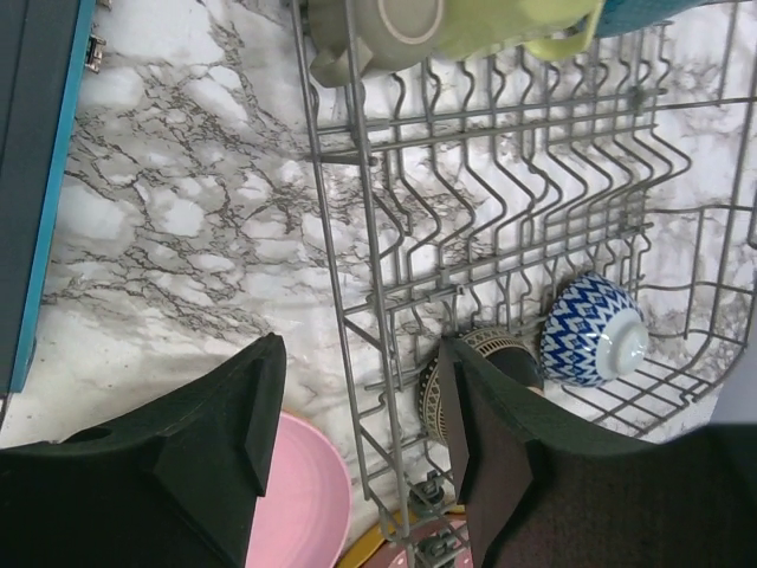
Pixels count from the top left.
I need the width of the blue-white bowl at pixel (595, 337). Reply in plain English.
My estimate is 3.7 inches.

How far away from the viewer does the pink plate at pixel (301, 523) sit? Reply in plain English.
Roughly 13.5 inches.

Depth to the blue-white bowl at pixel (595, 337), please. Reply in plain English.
That's 16.1 inches.

